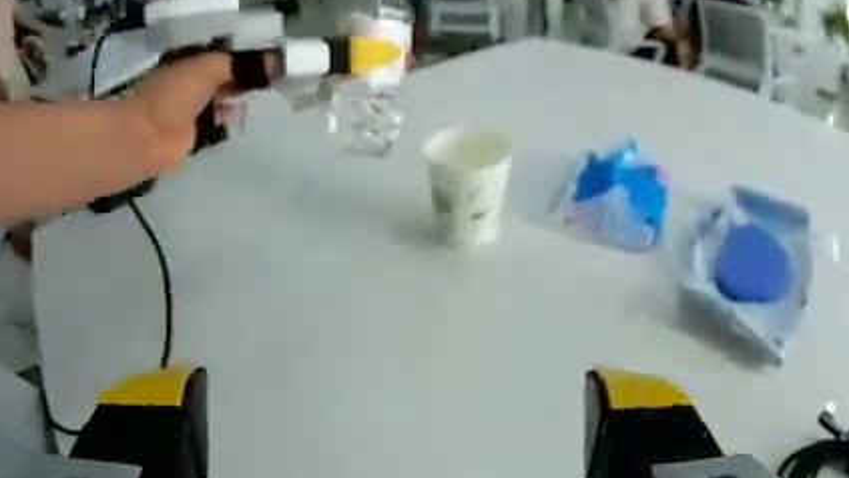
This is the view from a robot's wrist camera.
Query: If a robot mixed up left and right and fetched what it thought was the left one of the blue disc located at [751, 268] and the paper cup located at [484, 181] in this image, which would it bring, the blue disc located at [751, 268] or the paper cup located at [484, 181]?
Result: the blue disc
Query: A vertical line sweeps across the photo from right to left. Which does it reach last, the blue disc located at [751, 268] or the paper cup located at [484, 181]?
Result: the paper cup
